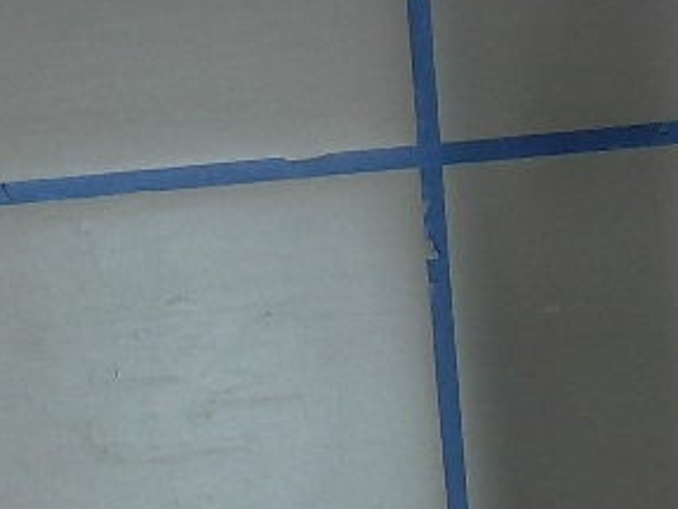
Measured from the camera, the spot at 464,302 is 49.4 centimeters away.
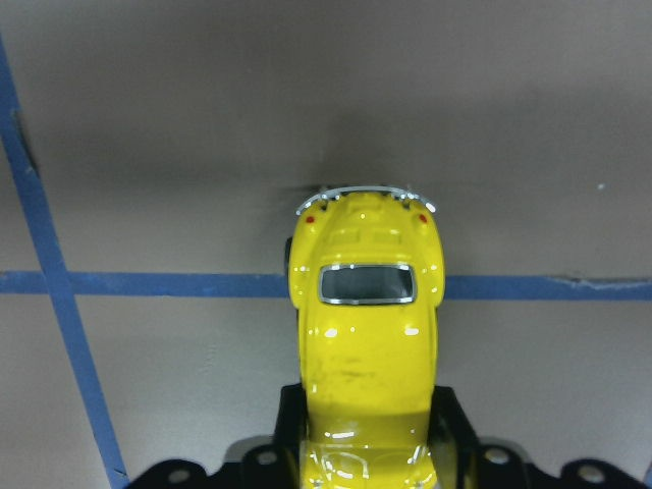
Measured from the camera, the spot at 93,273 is 17.8 centimeters away.
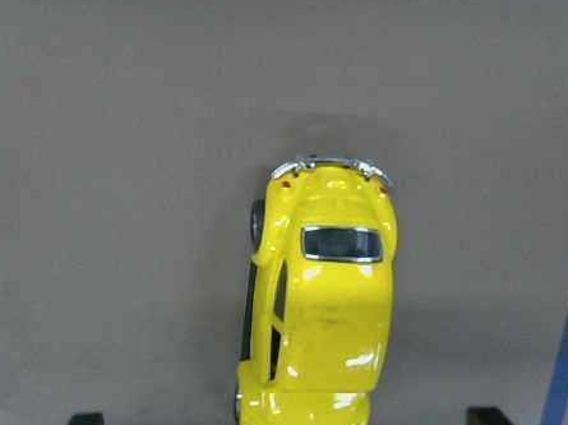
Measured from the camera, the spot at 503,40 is 21.3 centimeters away.
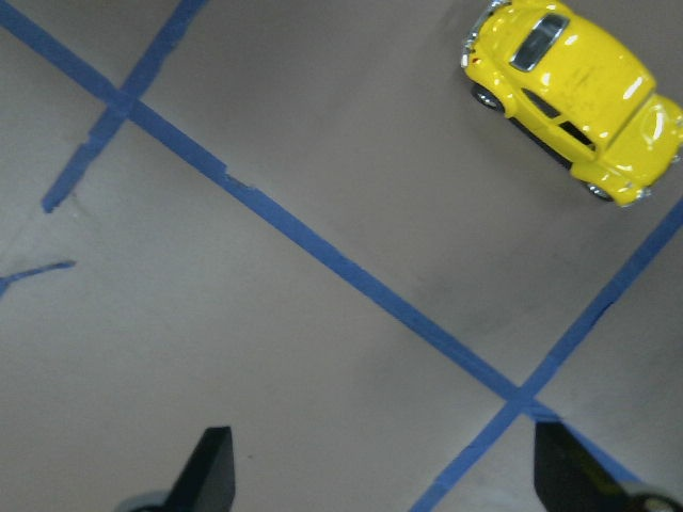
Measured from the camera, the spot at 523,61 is 20.5 centimeters away.
